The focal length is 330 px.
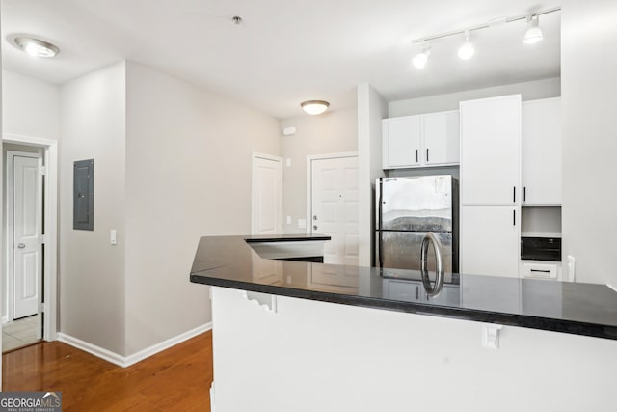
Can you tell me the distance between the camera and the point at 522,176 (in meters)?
3.17

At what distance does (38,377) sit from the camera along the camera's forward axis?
268cm

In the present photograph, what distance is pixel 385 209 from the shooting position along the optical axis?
3.43 m

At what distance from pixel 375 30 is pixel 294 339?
230cm

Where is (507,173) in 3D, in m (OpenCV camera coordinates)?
(1.89, -0.31, 3.14)

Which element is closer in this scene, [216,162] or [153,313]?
[153,313]

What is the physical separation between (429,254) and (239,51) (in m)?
2.59

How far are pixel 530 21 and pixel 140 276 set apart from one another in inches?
146

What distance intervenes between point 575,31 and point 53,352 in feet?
14.7

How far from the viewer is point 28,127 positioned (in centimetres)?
319

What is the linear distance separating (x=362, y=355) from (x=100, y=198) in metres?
3.02

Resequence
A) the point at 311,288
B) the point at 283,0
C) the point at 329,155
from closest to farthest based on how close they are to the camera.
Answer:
the point at 311,288
the point at 283,0
the point at 329,155

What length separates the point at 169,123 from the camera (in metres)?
3.31

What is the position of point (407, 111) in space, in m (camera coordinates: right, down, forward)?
(1.23, -1.17, 4.10)

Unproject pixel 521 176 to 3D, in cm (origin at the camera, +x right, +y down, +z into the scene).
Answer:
(203, -28, 314)

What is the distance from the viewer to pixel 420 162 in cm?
370

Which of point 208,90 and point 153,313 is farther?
point 208,90

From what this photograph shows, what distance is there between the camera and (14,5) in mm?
2133

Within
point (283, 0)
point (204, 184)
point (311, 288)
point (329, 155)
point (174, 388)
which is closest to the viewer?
point (311, 288)

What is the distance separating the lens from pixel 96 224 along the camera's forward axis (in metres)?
3.13

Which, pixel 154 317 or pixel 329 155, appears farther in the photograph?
pixel 329 155

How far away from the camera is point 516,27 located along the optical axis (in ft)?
8.00

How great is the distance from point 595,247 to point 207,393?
254 cm
